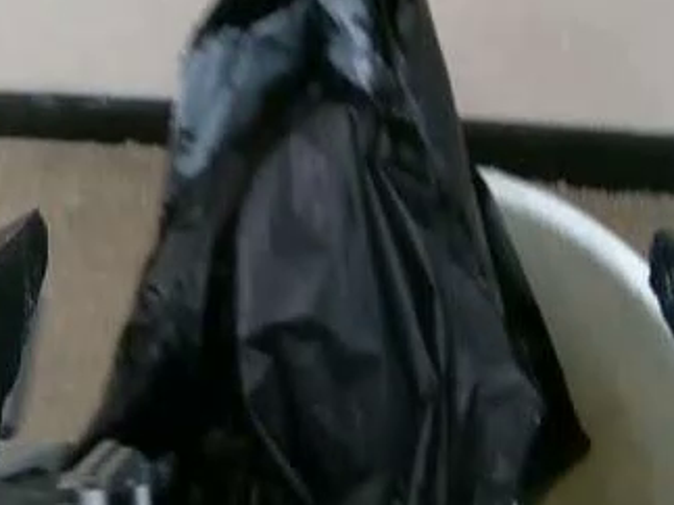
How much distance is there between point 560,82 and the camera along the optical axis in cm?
55.5

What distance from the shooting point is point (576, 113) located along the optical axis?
0.574m

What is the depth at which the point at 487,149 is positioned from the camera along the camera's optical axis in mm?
627

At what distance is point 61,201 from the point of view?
0.699 m

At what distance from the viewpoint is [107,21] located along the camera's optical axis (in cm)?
60.9

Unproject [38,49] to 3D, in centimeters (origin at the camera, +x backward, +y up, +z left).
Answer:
(-64.9, 15.3, 29.9)

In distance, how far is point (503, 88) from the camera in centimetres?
57.2

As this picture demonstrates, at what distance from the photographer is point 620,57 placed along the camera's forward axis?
526 millimetres

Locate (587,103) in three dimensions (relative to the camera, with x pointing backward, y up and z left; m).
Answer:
(-0.565, 0.090, -0.199)

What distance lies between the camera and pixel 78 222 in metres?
0.684

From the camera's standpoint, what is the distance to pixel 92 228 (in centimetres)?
67.8

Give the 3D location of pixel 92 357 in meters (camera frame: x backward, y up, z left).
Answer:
(-0.616, -0.074, 0.228)

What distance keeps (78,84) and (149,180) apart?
4.08 inches
